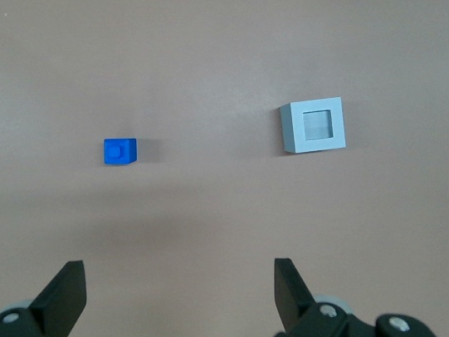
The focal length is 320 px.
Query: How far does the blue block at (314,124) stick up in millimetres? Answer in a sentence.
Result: It stands 82 mm high.
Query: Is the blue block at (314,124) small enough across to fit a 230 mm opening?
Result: yes
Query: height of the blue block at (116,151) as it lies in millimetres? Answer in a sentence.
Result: I'd say 71 mm.
